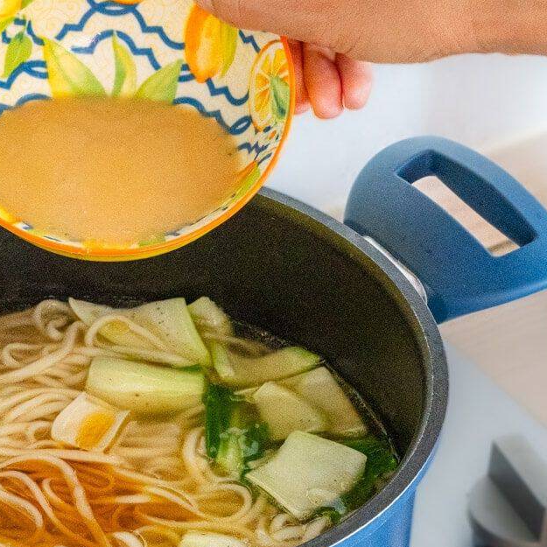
[request] i need the depth for the bok choy piece at (153,322)
[reply] ~74.3 cm
[request] I'd like the distance from the camera to the blue pot handle at (450,240).
[reply] ~68.7 cm
